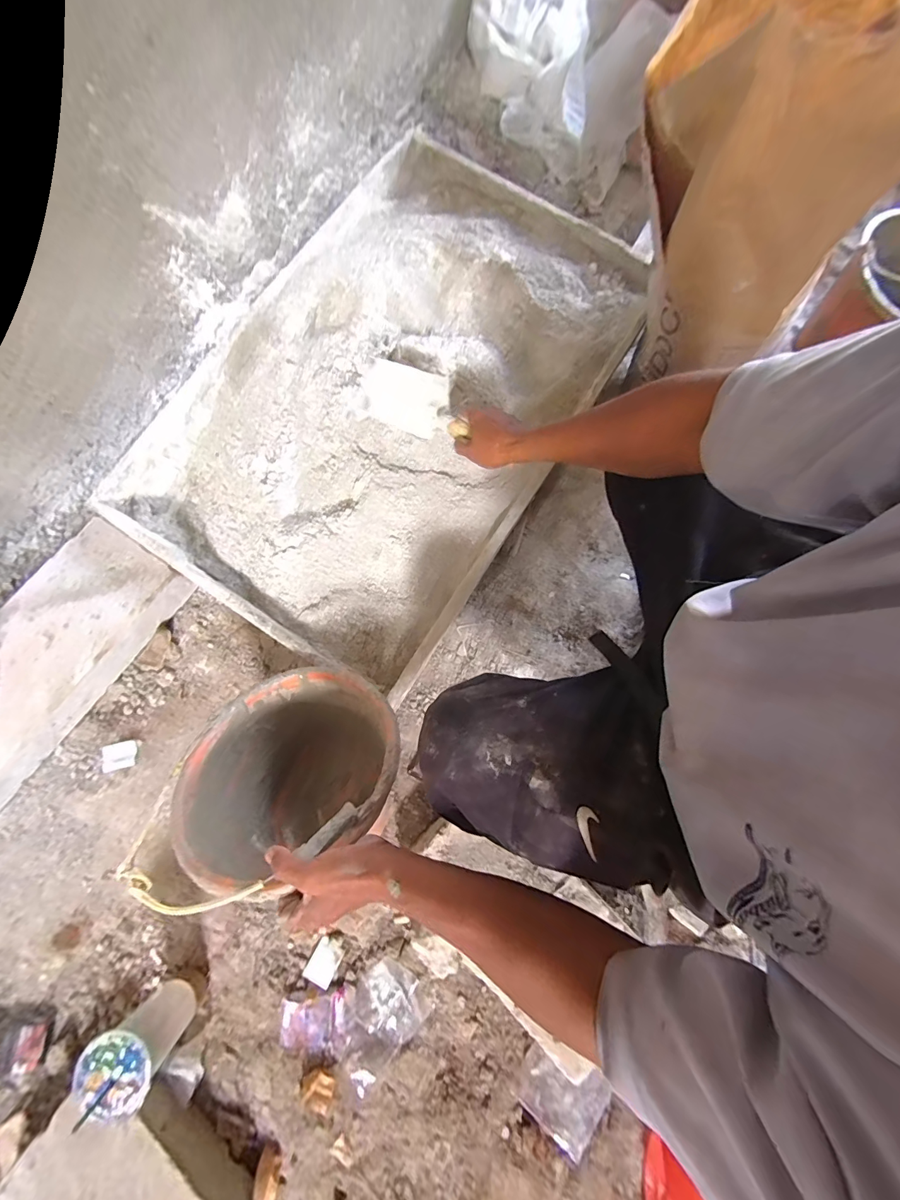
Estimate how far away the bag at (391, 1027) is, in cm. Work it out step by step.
Endpoints: (417, 978), (343, 1066)
True span ≈ 17.6 cm
Apparent span = √((417 - 343)² + (1066 - 978)²) = 115 px
Focal length ≈ 410 px
Distance = focal length × true span / apparent span = 410 × 17.6 / 115 = 62.7 cm
